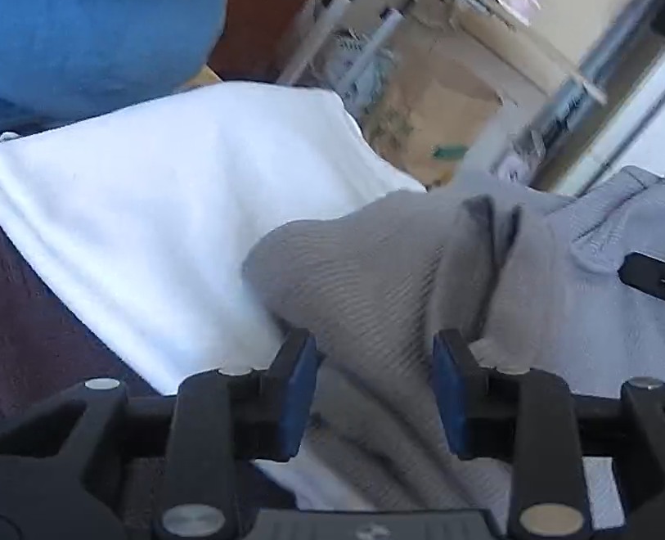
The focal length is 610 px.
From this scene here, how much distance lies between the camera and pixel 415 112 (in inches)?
54.46

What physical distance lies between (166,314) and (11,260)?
0.071 meters

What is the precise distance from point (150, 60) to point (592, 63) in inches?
61.14

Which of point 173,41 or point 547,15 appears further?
point 547,15

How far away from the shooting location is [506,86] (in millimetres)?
1732

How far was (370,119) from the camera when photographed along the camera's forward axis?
149.1 cm

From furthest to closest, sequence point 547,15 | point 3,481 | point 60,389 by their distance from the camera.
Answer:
point 547,15 > point 60,389 > point 3,481

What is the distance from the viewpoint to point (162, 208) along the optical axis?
21.8 centimetres

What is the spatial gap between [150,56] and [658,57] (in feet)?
4.951

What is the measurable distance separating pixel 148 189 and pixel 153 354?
6.7cm

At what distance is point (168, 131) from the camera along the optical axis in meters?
0.249

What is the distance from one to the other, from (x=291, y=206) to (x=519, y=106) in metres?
1.653

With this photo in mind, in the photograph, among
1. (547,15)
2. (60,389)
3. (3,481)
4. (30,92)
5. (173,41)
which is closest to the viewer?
(3,481)

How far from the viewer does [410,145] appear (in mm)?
1425

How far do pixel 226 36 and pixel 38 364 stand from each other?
0.928 metres

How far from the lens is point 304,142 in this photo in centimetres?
28.6

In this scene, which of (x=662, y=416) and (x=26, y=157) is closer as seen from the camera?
(x=662, y=416)

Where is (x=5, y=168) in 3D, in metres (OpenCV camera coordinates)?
(-0.125, -0.036, 0.207)

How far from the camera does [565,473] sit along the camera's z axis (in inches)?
2.76

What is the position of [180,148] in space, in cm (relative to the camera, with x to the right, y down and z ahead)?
(-6.3, -4.9, 24.4)

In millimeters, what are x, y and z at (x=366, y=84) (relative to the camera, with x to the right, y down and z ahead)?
(84, -465, 1494)

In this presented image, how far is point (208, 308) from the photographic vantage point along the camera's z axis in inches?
7.71
